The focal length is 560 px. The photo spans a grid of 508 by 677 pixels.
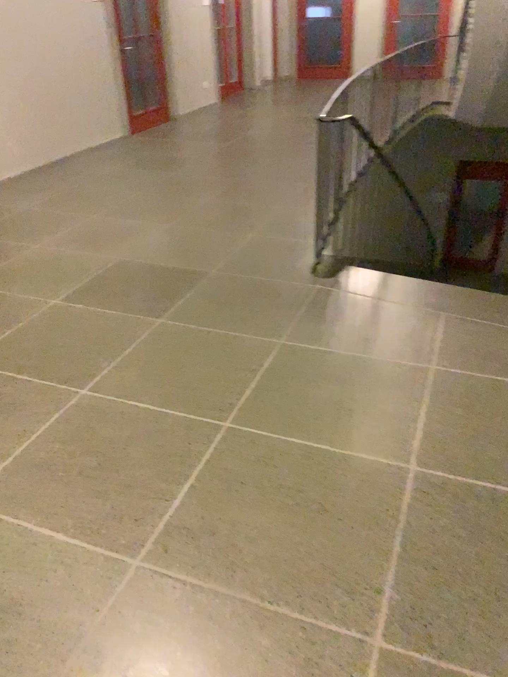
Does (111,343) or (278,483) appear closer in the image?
(278,483)

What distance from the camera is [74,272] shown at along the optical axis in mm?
3588

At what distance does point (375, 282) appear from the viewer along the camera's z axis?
3307 mm

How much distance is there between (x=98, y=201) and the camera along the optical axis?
4.82m

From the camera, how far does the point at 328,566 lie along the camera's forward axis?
1659mm

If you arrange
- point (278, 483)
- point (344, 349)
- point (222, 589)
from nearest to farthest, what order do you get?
point (222, 589) → point (278, 483) → point (344, 349)

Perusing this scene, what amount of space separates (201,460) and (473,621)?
1006 mm

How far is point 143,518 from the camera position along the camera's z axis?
6.01 feet

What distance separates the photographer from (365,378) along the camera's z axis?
248 centimetres

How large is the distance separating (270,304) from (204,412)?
0.99 metres

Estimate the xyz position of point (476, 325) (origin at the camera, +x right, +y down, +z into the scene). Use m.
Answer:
(1.12, -0.03, 2.83)

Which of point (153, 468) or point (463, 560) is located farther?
point (153, 468)

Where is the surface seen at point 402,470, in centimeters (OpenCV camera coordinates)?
(52, 49, 198)

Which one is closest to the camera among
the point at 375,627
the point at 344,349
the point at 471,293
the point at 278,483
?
the point at 375,627

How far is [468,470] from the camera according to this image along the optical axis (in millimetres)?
1967

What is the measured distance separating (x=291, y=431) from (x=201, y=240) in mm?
2133

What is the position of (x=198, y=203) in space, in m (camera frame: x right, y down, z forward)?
(-0.45, -1.06, 4.69)

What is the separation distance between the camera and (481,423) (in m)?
2.19

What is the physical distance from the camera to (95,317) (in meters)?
3.06

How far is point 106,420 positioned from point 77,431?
12cm

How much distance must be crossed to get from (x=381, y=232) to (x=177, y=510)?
9.23ft

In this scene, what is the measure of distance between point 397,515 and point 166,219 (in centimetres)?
317

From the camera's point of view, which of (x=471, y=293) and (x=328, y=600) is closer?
(x=328, y=600)
